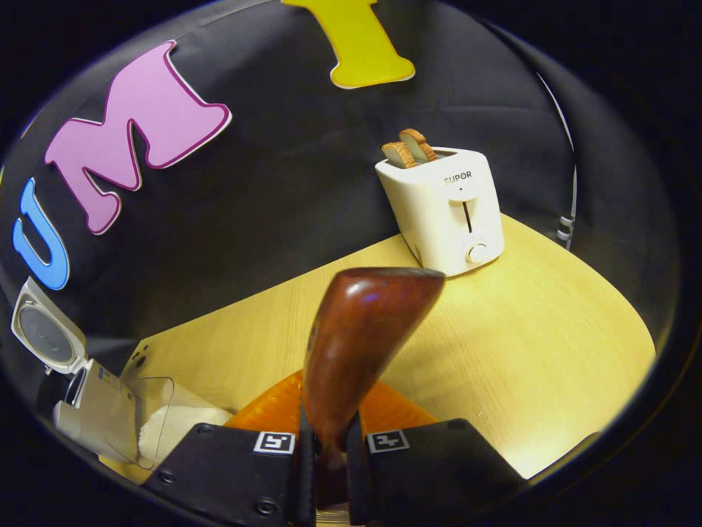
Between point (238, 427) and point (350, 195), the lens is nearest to point (238, 427).
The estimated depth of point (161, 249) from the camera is 34.2 cm.
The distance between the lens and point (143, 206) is 26.9 cm.
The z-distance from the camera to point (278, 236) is 40.8 cm.
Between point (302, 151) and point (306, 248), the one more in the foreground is point (302, 151).
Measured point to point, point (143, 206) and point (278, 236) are 26.4 cm apart.
